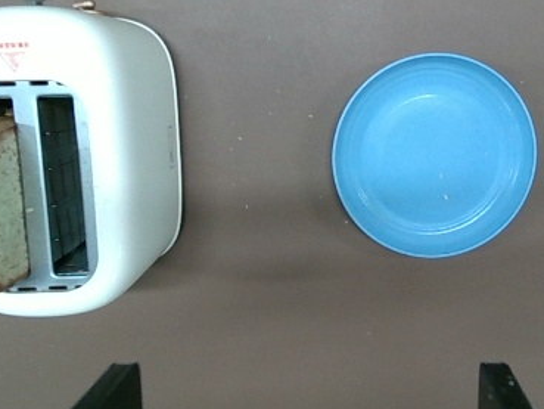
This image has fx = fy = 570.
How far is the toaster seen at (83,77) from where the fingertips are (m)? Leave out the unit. 0.306
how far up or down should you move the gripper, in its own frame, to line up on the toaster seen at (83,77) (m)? 0.097 up
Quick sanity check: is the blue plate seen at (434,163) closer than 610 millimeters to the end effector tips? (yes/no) Yes
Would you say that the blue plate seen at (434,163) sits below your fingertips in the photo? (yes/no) No
